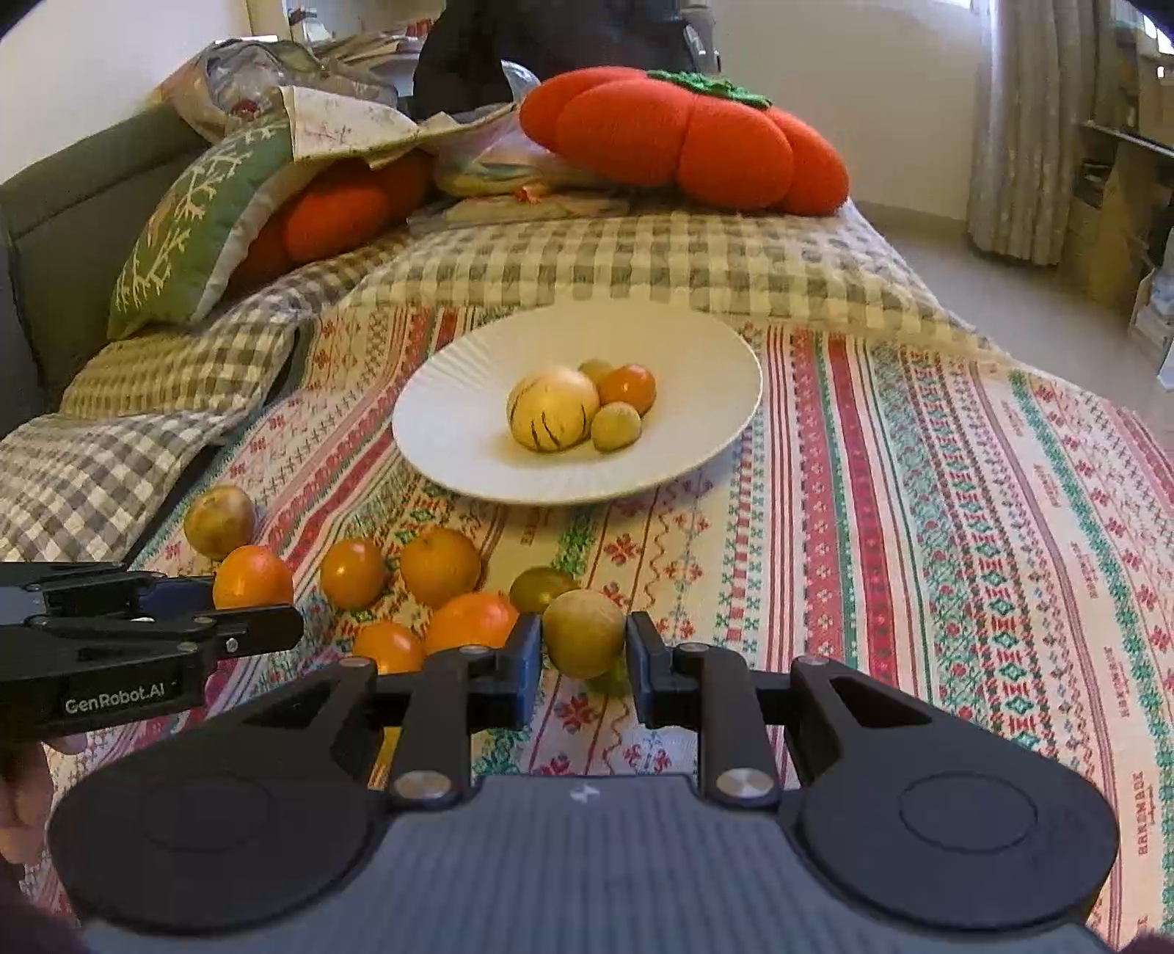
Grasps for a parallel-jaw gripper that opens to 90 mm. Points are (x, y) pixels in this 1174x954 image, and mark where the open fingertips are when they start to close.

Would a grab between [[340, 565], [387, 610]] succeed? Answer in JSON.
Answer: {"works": true}

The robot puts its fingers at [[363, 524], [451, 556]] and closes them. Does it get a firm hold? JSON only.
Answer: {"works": false, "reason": "misses"}

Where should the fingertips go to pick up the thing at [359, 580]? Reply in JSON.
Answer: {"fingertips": [[299, 597], [424, 557]]}

